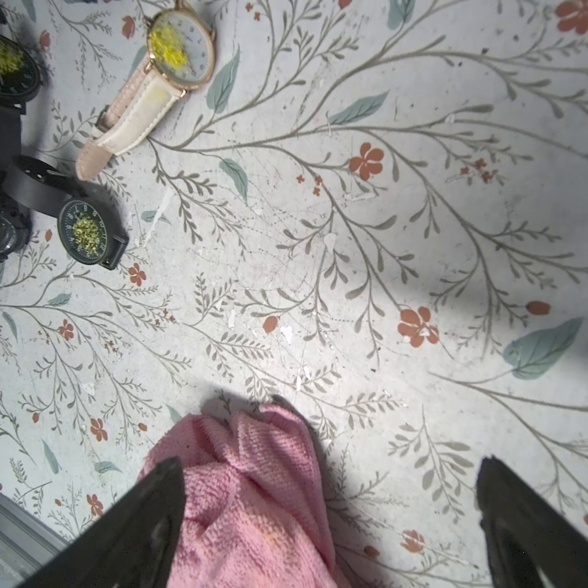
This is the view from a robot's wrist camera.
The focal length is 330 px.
Prompt: With respect to the picture, does the pink cloth at pixel [254, 529] head down or up to reach the beige watch at pixel [176, 70]?
Response: up

Prompt: Does going left move the gripper away from the pink cloth at pixel [254, 529]? (yes/no)
Response: no

Prompt: If the beige watch at pixel [176, 70] were slid to the black watch at pixel [94, 239], which way would it move in the image, down or up?
Response: down

Prompt: If we want the gripper closer to the beige watch at pixel [176, 70], do we nudge it right or left?
Response: left

Prompt: As pictured, is the black watch at pixel [94, 239] to the left or the right of the gripper fingers?
Response: left

